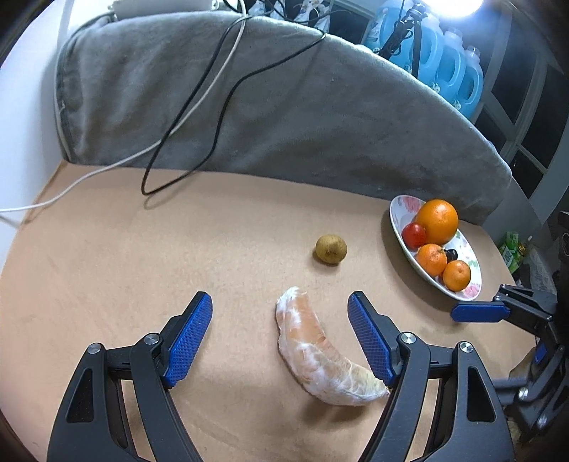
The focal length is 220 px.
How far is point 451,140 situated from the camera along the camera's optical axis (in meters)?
0.229

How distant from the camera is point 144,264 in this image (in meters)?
0.151

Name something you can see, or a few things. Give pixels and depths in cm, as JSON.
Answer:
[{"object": "peeled pomelo segment", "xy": [313, 351], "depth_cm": 12.2}]

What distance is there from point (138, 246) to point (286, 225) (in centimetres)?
14.3

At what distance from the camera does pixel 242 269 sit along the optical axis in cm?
17.5

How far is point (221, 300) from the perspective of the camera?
152 millimetres

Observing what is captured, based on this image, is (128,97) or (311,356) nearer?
(311,356)

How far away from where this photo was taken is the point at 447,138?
0.228m

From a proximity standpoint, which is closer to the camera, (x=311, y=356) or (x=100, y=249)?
(x=311, y=356)

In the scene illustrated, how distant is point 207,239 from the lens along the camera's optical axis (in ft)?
0.603

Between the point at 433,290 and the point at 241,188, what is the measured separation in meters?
0.261

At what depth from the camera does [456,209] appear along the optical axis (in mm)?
345

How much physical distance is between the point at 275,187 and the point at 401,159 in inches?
7.14

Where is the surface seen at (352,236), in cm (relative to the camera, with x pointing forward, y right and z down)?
(23.6, 8.1, 0.0)

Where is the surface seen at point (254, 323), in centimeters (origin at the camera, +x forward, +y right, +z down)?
(14.7, -1.9, 6.2)

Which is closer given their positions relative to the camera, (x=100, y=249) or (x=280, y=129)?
(x=100, y=249)

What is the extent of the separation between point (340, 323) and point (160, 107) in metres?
0.274

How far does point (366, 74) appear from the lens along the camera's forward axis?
171mm
